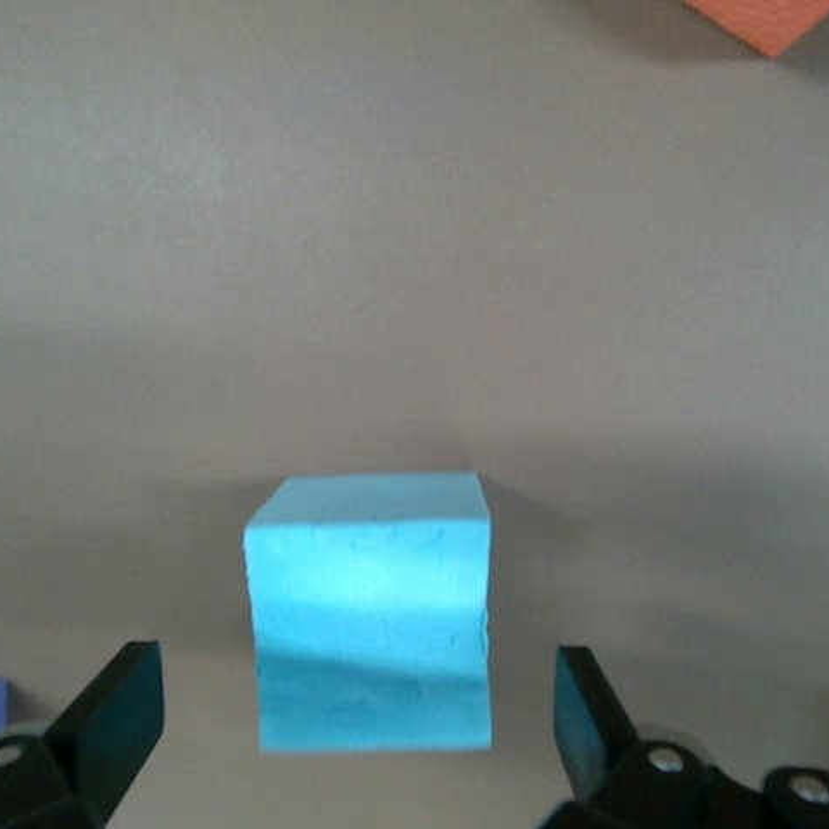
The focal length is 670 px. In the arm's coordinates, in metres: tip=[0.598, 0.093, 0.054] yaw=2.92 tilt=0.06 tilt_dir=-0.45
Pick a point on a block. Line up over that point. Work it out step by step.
Block: at (370, 605)
Where the gripper would land: (365, 655)
Offset right in the picture ≈ 0.001 m
Offset up in the picture ≈ 0.013 m
Picture right, in the arm's axes = (cos(yaw), sin(yaw)) = (cos(2.92), sin(2.92)) = (-0.976, 0.220)
Picture up, in the arm's axes = (-sin(yaw), cos(yaw)) = (-0.220, -0.976)
Move = offset right × picture right + offset up × picture up = 0.001 × (-0.976, 0.220) + 0.013 × (-0.220, -0.976) = (-0.004, -0.012) m
Target = tip + move = (0.598, 0.093) + (-0.004, -0.012) = (0.594, 0.081) m
Distance to move = √((-0.004)² + (-0.012)²) = 0.013 m
Already lined up (within 0.02 m)? 0.013 < 0.02, so yes
